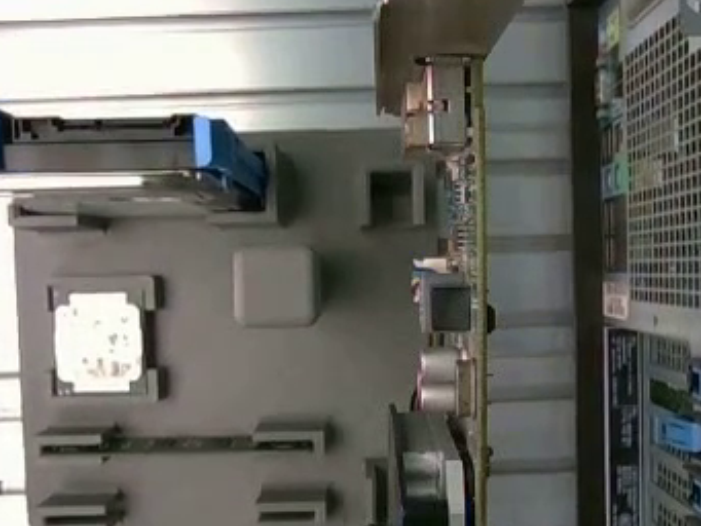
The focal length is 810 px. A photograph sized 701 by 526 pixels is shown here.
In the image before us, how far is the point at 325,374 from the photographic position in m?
0.42

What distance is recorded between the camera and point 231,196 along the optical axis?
0.34 meters

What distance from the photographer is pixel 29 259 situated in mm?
426

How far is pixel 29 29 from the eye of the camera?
437 millimetres

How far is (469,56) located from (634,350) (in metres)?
0.30

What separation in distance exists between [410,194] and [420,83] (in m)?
0.25

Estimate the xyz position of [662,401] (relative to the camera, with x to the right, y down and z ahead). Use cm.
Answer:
(15.0, 6.7, 37.8)

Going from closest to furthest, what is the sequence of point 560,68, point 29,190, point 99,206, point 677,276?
1. point 29,190
2. point 677,276
3. point 99,206
4. point 560,68

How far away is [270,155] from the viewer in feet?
1.27

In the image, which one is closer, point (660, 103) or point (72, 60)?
point (660, 103)

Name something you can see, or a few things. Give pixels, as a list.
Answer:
- gpu [451,360]

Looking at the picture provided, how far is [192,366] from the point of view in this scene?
1.390 feet

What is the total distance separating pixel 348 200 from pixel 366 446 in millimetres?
130

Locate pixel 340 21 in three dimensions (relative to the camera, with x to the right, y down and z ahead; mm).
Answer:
(-5, -124, 429)

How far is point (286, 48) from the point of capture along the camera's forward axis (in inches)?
16.92

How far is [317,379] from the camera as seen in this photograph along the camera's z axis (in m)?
0.42

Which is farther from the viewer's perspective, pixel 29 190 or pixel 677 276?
pixel 677 276

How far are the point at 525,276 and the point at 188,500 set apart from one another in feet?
0.70
